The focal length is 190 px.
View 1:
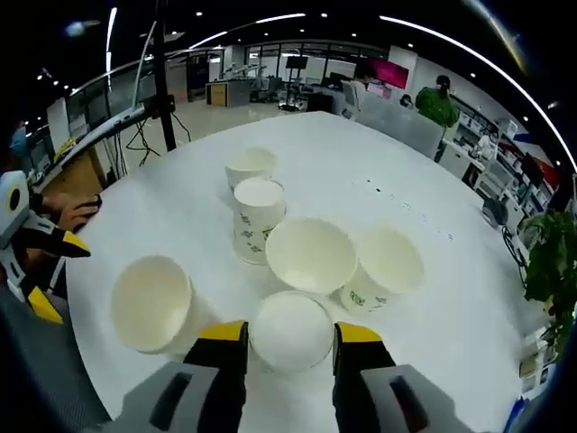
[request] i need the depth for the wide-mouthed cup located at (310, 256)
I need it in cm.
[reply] 14.8 centimeters
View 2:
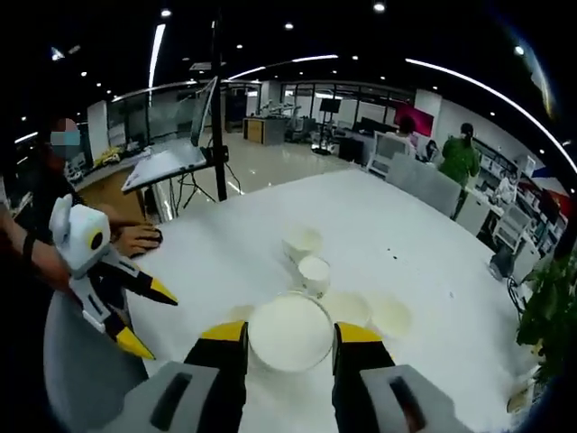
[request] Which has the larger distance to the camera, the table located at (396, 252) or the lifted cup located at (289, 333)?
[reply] The table
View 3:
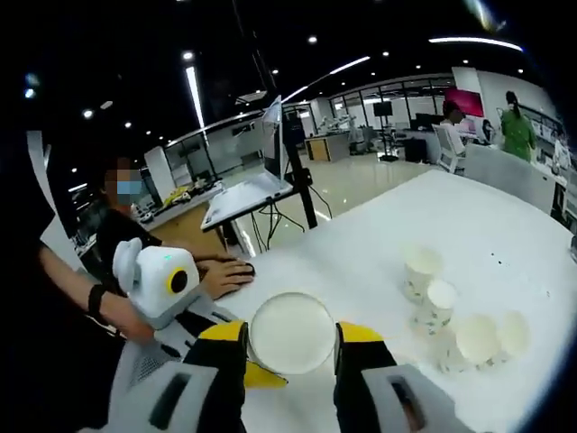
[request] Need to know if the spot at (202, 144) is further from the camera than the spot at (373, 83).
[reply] Yes
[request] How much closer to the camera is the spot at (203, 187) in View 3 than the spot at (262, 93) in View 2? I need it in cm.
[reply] 297.9 centimeters
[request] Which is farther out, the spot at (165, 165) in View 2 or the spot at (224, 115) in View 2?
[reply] The spot at (224, 115) in View 2
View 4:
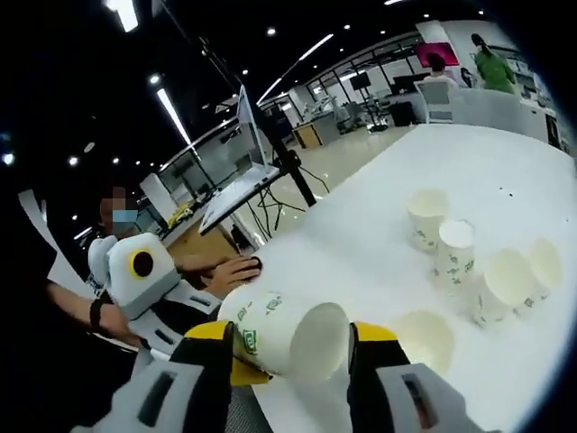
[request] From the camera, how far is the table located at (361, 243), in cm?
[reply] 35.4 centimeters
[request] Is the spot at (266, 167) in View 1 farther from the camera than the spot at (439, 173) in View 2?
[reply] No
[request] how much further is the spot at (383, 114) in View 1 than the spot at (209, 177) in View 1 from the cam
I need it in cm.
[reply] 39.7 centimeters
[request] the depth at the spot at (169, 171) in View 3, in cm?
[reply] 432.4 centimeters
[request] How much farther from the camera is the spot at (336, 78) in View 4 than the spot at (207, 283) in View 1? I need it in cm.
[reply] 374.1 centimeters
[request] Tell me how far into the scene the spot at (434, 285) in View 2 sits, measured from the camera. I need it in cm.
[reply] 38.4 centimeters
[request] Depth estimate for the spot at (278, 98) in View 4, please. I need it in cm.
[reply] 485.4 centimeters
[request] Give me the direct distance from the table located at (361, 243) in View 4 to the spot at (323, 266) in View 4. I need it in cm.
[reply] 8.6 centimeters
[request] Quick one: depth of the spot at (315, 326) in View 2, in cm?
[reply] 9.8 centimeters
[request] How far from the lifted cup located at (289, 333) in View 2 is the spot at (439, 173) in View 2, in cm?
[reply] 110.7 centimeters
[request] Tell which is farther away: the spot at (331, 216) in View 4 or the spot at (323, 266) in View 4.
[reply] The spot at (331, 216) in View 4
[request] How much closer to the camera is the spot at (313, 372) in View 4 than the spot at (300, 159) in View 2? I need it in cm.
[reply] 339.2 centimeters
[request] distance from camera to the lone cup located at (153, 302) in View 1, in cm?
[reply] 11.3 centimeters
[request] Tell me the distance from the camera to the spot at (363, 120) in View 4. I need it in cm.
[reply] 405.8 centimeters
